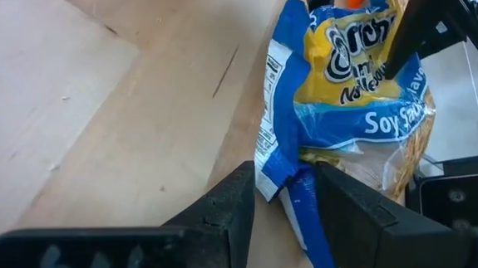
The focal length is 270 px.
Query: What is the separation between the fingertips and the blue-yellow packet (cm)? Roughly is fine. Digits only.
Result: 3
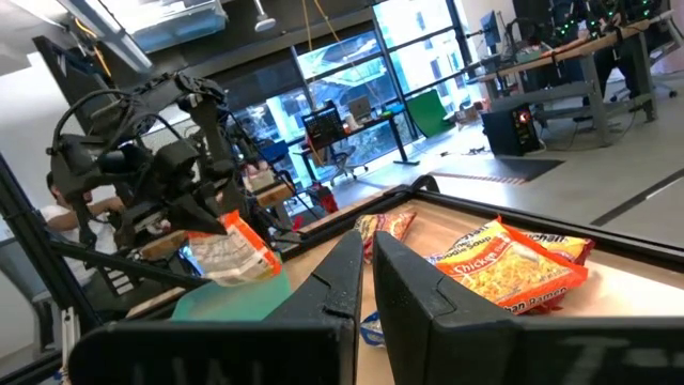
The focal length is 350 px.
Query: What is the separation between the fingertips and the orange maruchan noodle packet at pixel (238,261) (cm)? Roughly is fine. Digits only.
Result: 42
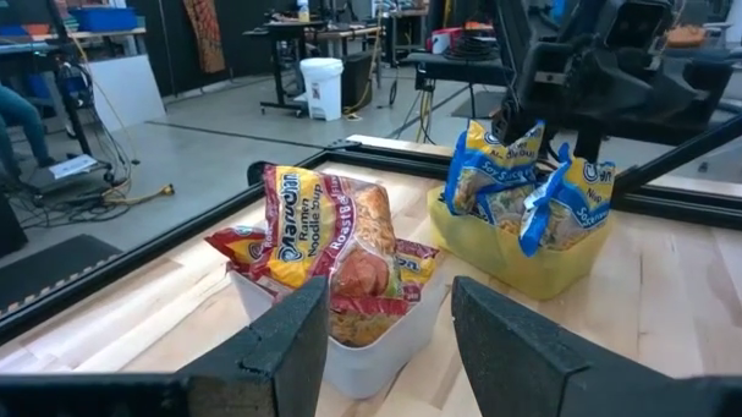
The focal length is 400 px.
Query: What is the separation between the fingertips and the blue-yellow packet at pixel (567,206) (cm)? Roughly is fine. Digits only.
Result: 34
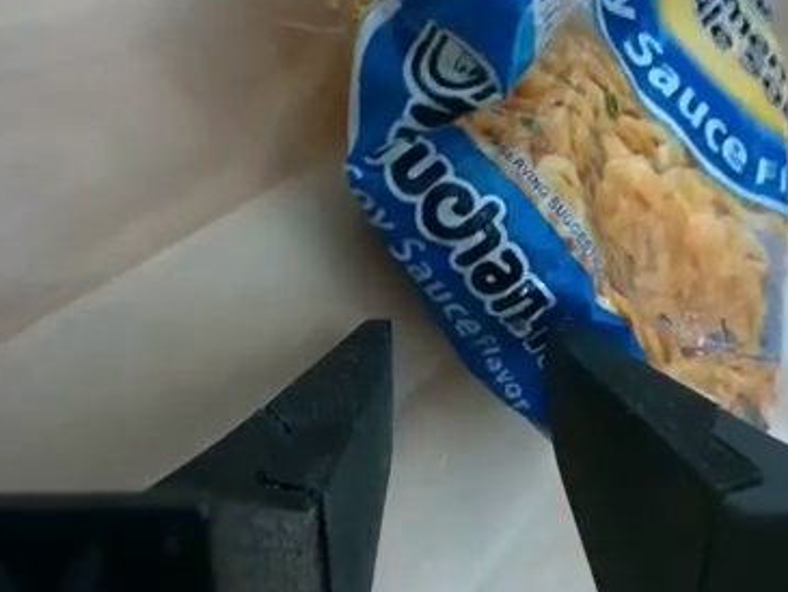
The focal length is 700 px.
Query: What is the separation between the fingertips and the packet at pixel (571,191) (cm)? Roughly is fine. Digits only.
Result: 3
